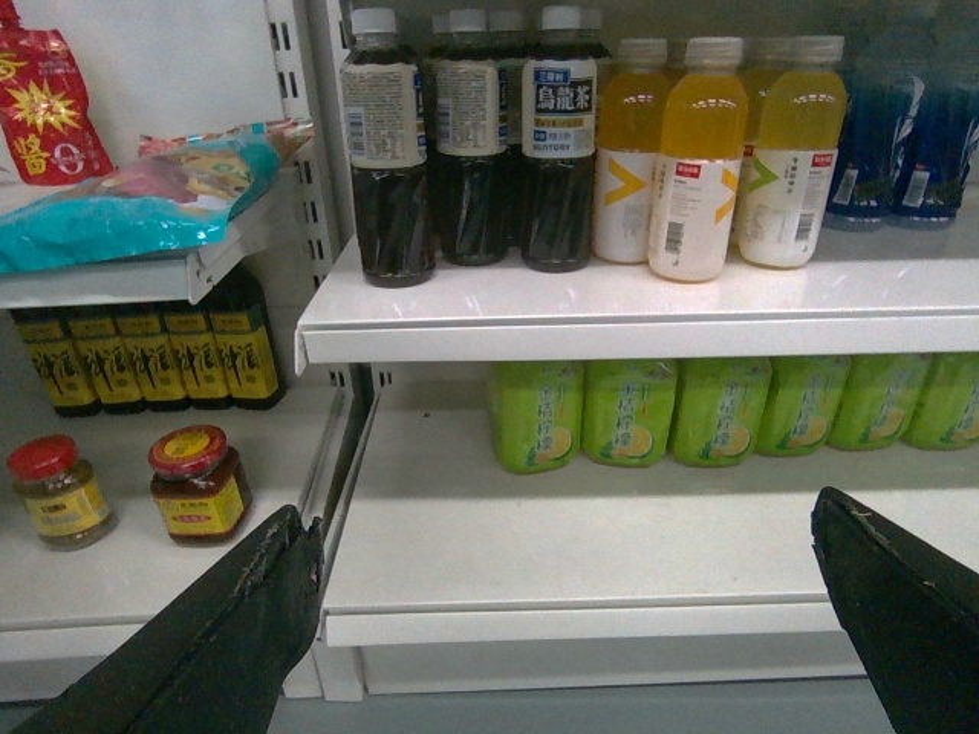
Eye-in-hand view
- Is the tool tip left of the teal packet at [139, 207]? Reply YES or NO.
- NO
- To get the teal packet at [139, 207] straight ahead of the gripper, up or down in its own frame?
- down
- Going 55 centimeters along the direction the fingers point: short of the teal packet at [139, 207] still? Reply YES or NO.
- NO
